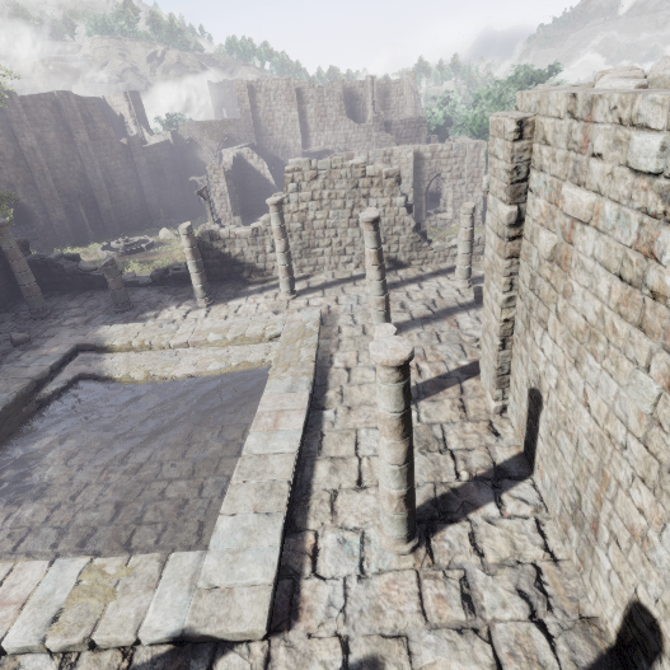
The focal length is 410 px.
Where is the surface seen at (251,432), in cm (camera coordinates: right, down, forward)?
(-188, 220, 961)

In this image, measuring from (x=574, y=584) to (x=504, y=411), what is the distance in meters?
3.88

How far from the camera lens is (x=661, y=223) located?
397cm

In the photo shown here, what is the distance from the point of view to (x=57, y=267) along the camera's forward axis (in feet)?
63.1

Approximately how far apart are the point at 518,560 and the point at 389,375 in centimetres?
422

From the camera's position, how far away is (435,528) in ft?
24.7

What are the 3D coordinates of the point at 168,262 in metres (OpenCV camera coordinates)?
(-11.52, -5.16, 28.90)

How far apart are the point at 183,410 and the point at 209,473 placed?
267cm

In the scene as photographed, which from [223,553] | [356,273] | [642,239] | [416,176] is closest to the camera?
[642,239]

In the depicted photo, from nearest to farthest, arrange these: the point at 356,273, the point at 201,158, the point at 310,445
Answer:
the point at 310,445, the point at 356,273, the point at 201,158

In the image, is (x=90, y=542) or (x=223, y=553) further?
(x=90, y=542)

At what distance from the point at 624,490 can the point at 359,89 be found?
55866 mm

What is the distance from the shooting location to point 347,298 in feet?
52.4

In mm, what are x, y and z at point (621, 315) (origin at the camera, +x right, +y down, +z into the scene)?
(3524, -242, 4779)

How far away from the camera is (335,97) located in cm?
4239

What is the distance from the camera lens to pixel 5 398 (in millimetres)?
11810

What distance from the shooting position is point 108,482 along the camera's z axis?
9656mm

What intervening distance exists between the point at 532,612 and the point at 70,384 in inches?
531

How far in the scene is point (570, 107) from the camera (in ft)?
17.5

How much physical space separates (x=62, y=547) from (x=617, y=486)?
9609 millimetres

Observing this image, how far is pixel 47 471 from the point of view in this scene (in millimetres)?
10153

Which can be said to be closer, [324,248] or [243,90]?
[324,248]

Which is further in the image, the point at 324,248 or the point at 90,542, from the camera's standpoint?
the point at 324,248
